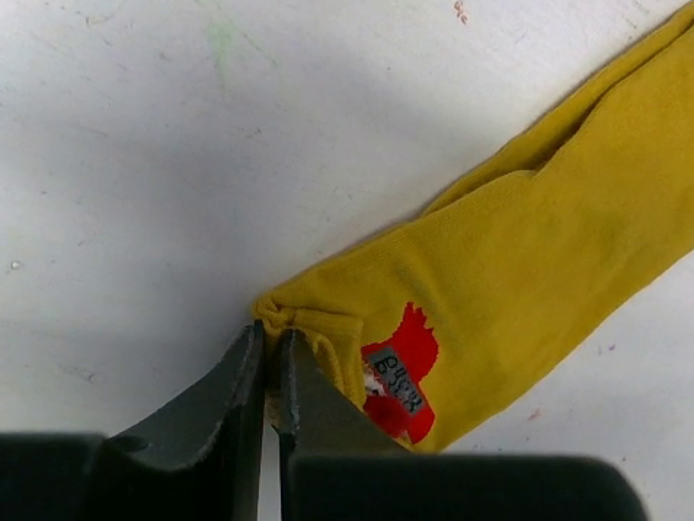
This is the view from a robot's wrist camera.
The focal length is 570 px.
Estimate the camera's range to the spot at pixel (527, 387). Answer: About 20 cm.
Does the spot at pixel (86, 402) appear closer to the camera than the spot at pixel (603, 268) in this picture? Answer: Yes.
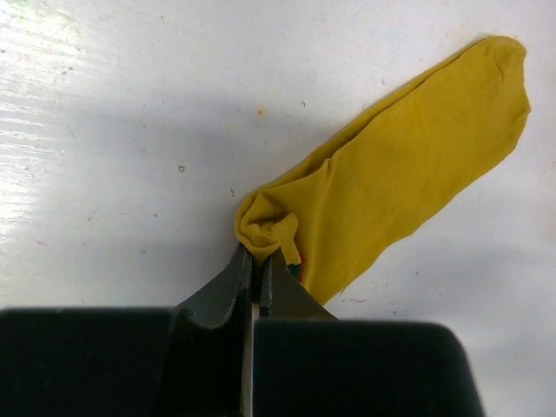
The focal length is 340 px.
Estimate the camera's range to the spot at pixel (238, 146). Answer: About 15 cm.
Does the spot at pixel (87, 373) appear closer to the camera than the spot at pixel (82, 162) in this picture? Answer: Yes.
